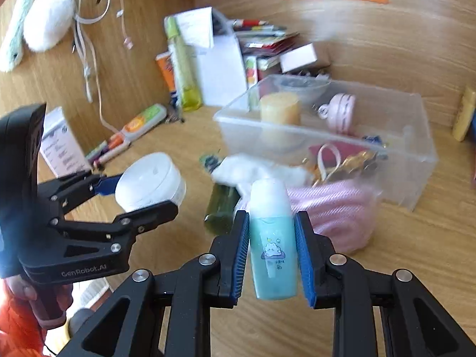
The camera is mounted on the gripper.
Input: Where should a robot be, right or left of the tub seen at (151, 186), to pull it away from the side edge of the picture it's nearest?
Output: Right
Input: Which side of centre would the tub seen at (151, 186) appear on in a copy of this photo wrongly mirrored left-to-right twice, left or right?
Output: Left
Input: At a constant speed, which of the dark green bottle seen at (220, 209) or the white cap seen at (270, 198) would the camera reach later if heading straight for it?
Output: The dark green bottle
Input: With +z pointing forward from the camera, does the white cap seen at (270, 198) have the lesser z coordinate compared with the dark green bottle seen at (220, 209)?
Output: Yes
